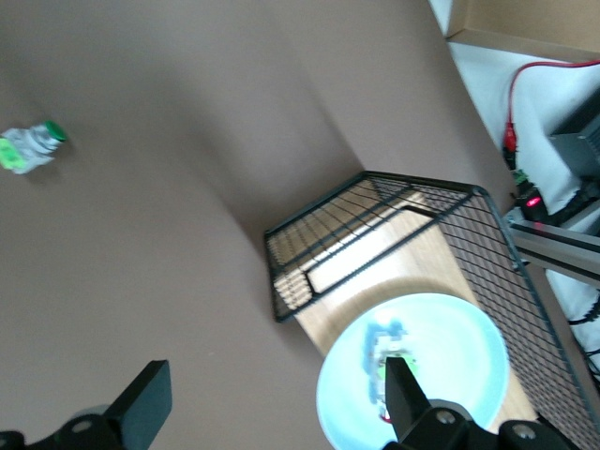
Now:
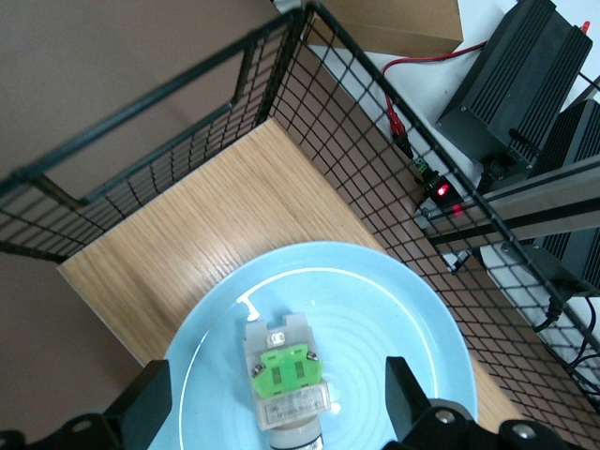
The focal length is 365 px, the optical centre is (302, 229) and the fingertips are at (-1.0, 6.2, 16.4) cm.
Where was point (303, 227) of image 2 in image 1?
[421, 272]
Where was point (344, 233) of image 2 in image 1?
[448, 278]
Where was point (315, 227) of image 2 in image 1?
[429, 272]
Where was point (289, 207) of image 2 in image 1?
[415, 258]
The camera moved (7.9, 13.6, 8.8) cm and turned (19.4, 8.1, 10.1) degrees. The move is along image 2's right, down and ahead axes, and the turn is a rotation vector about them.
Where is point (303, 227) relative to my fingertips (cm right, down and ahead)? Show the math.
Same point in image 1: (421, 272)
Lens distortion: small
Corrected for the turn = (421, 272) rotated by (-19.4, -8.1, -10.1) degrees = (391, 384)
Disparity in y = 384 − 227 = 157 px
Pixels from centre = 384 − 229 = 155 px
Depth = (focal length × move down − pixels from centre × move ahead) / disparity = (365 × 13.6 − 155 × 8.8) / 157 = (4964 − 1364) / 157 = 3600 / 157 = 22.9 cm
Right of the camera = (x − centre x) × depth / focal length = (303 − 302) × 22.9 / 365 = 0.1 cm
Down from the camera = (y − centre y) × depth / focal length = (227 − 229) × 22.9 / 365 = -0.1 cm
Offset = (right, down, depth) − fingertips = (0.1, -0.1, 22.9) − (-1.0, 6.2, 16.4) = (1.1, -6.3, 6.5) cm
Between the fingers? no
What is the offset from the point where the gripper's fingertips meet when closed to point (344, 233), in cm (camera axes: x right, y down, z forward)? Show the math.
Same point in image 1: (448, 278)
Lens distortion: small
Corrected for the turn = (448, 278) rotated by (-19.4, -8.1, -10.1) degrees = (419, 384)
Disparity in y = 384 − 233 = 151 px
Pixels from centre = 384 − 229 = 155 px
Depth = (focal length × move down − pixels from centre × move ahead) / disparity = (365 × 13.6 − 155 × 8.8) / 151 = (4964 − 1364) / 151 = 3600 / 151 = 23.8 cm
Right of the camera = (x − centre x) × depth / focal length = (344 − 302) × 23.8 / 365 = 2.7 cm
Down from the camera = (y − centre y) × depth / focal length = (233 − 229) × 23.8 / 365 = 0.3 cm
Offset = (right, down, depth) − fingertips = (2.7, 0.3, 23.8) − (-1.0, 6.2, 16.4) = (3.7, -5.9, 7.4) cm
Between the fingers? no
